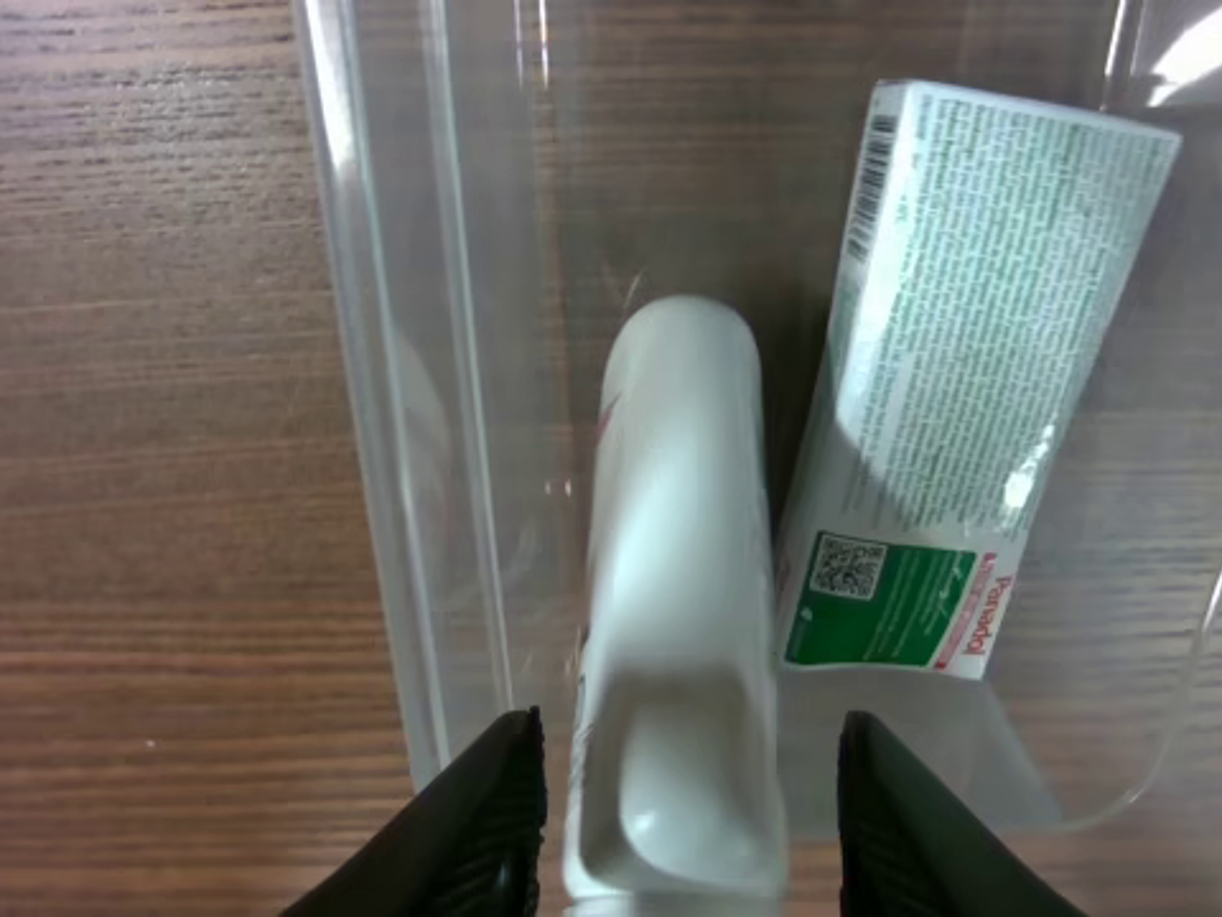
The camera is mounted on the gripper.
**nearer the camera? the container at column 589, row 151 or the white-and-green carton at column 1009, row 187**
The white-and-green carton is the nearer one.

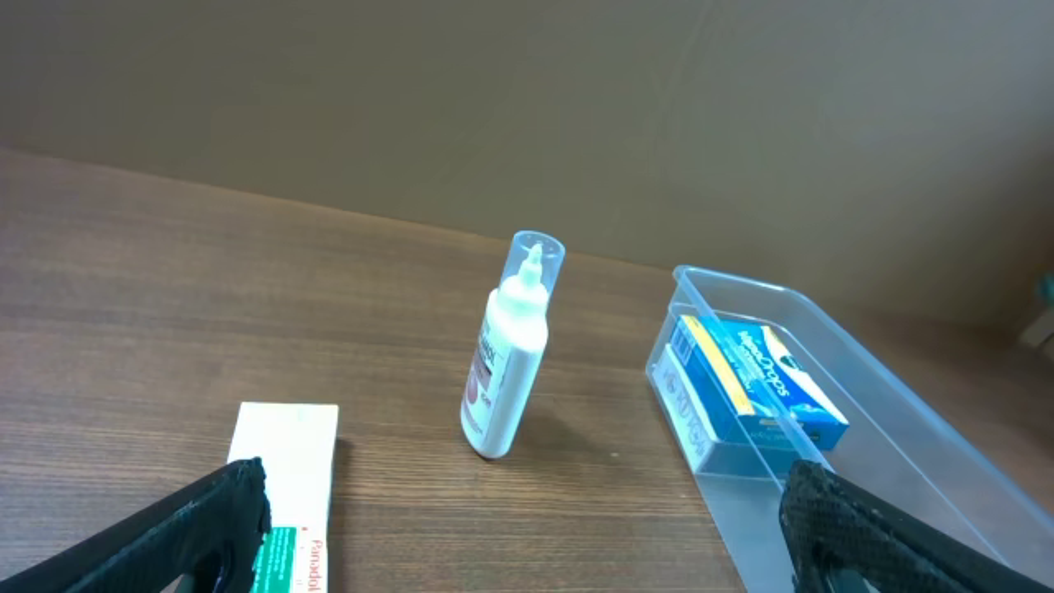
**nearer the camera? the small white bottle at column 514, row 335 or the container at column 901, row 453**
The small white bottle is the nearer one.

